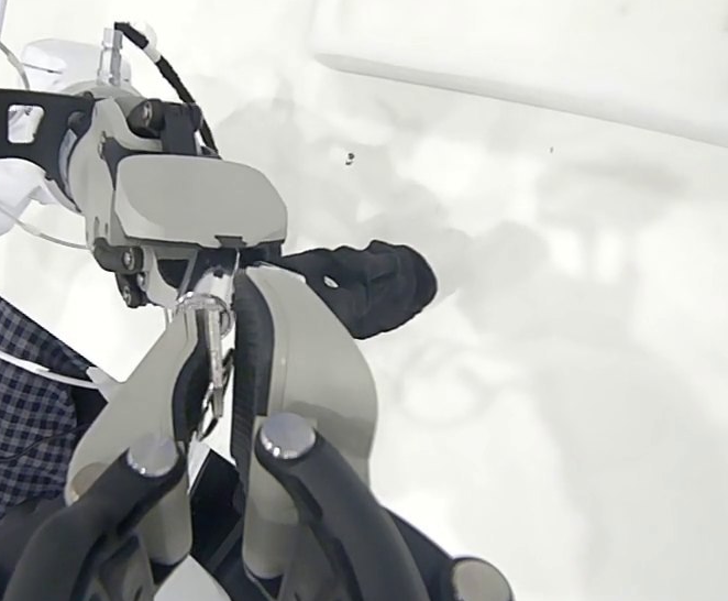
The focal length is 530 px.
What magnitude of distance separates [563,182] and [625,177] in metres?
0.034

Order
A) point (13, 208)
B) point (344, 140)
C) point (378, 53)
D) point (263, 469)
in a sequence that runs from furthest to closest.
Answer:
point (344, 140)
point (378, 53)
point (13, 208)
point (263, 469)

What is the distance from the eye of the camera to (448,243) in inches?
15.71

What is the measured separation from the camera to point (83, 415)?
28.35 inches

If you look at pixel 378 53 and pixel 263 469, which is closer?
pixel 263 469

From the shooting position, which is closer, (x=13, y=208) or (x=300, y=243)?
(x=13, y=208)

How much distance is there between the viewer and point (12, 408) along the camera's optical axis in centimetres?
64.2

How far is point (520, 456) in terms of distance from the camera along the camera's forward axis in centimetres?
39.6

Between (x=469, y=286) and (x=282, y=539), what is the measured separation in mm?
326

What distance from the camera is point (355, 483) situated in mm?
80

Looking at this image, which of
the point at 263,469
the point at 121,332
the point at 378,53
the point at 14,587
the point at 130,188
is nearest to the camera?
the point at 14,587

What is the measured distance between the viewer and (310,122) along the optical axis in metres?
0.424

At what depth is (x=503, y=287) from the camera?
0.390 meters

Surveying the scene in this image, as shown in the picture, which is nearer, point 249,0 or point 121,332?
point 249,0

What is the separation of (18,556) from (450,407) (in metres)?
0.364

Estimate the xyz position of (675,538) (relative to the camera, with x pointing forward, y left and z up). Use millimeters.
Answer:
(369, -197, -153)

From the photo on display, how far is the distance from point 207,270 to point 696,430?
32.9 centimetres

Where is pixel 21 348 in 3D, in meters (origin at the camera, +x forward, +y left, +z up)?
(0.622, 0.455, -0.066)

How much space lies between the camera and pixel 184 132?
0.197 m

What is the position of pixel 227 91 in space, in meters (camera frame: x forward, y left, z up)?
(0.447, 0.118, 0.181)

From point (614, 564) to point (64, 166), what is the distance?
1.401 ft

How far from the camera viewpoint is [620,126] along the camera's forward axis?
357 millimetres

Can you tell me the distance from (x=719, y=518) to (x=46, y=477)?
778 mm
